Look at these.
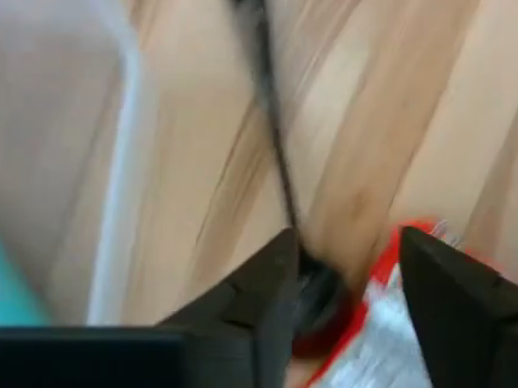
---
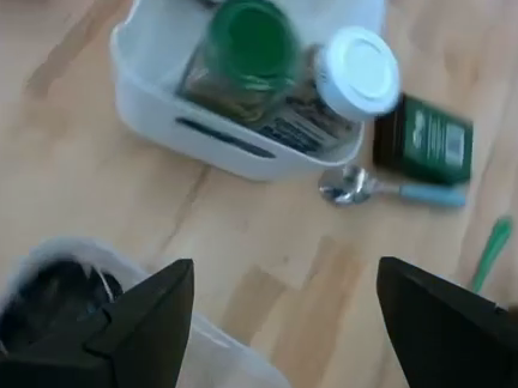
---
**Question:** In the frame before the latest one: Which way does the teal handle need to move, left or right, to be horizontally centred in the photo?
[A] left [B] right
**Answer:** B

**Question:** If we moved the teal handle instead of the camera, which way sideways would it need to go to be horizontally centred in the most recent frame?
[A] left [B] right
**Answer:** A

